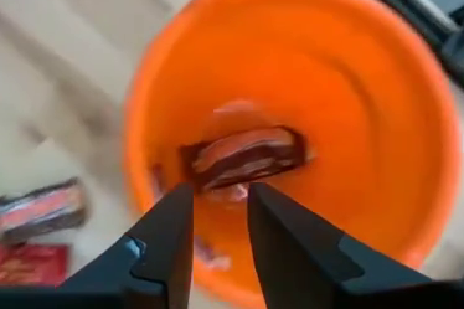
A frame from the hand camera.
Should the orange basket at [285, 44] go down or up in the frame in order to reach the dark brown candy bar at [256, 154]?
down

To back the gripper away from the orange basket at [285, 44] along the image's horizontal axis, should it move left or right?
left

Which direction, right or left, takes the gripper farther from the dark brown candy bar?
left

